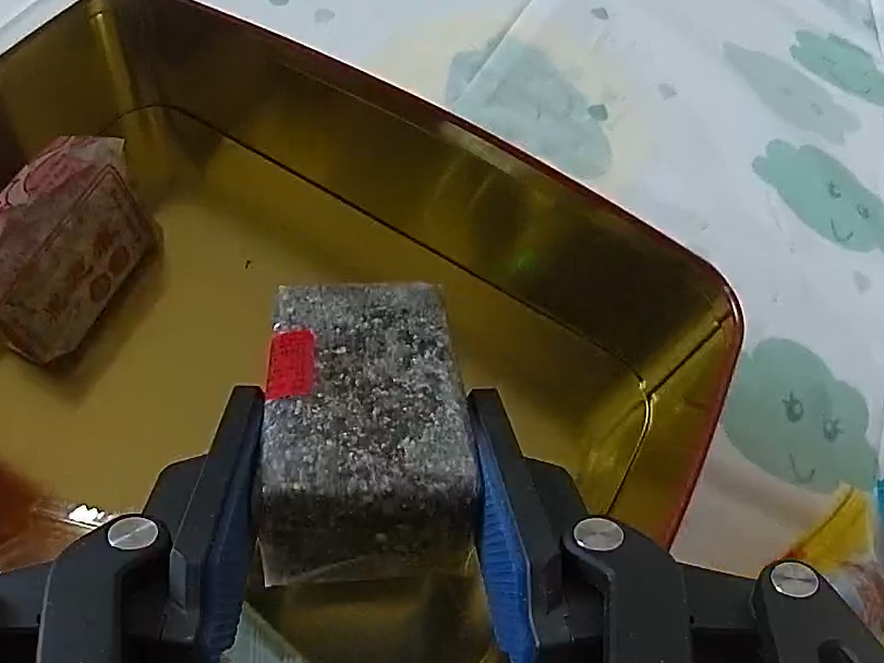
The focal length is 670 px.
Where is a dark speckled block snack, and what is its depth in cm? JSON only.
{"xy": [367, 480], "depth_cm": 9.6}
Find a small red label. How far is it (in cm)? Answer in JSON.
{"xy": [294, 347], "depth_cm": 11.3}
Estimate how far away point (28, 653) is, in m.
0.062
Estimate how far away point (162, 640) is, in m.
0.063
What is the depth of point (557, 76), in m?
0.224
